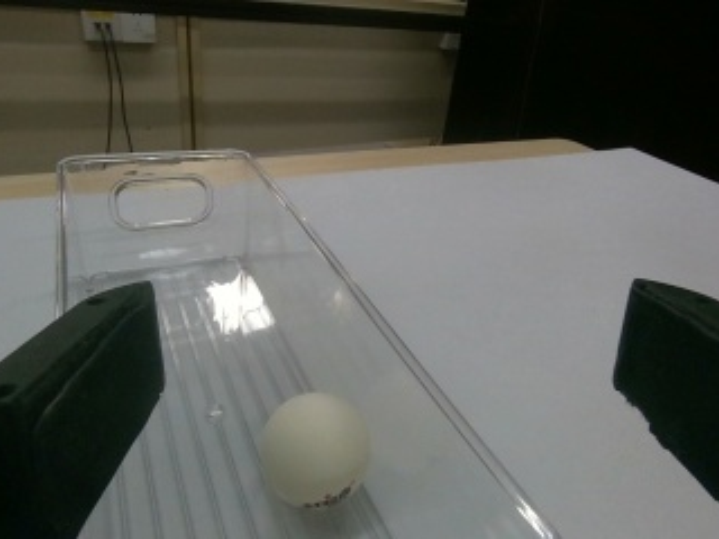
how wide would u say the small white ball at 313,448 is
~40 mm

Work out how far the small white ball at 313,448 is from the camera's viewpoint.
~167 mm

